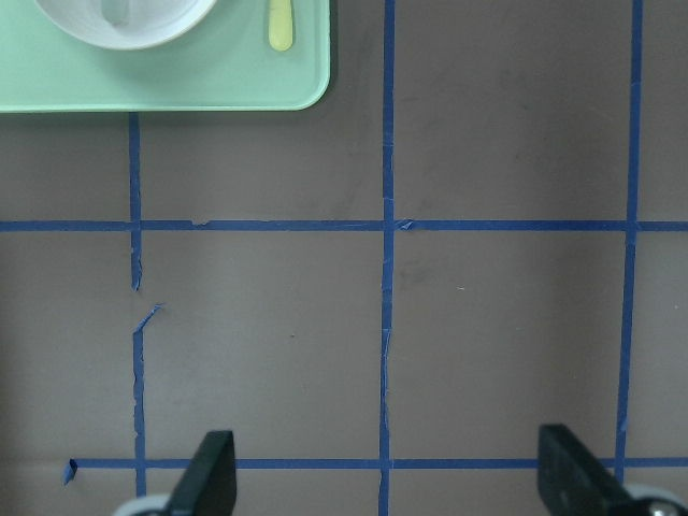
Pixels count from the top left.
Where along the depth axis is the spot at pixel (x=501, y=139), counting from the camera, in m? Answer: 0.476 metres
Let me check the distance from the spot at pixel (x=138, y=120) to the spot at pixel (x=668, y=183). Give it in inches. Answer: 20.1 inches
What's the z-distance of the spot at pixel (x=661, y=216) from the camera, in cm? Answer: 48.3 centimetres
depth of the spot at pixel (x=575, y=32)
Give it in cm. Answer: 46.9 centimetres
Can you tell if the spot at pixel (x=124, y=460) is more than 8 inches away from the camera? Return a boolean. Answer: true
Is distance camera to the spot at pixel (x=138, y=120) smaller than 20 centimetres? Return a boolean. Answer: false
